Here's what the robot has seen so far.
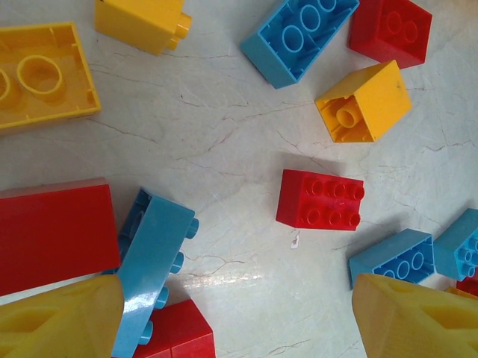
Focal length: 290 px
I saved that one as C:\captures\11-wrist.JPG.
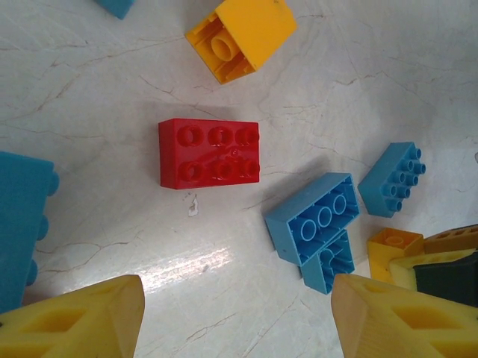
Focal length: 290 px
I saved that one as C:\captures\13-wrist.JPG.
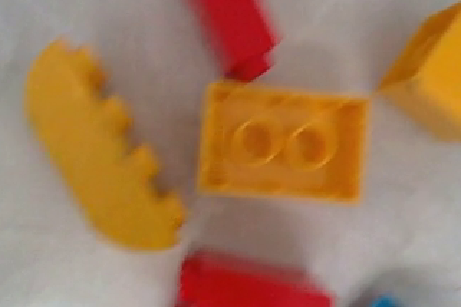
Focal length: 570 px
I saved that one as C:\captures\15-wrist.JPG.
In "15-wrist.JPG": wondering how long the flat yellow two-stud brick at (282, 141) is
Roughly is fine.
2 in.
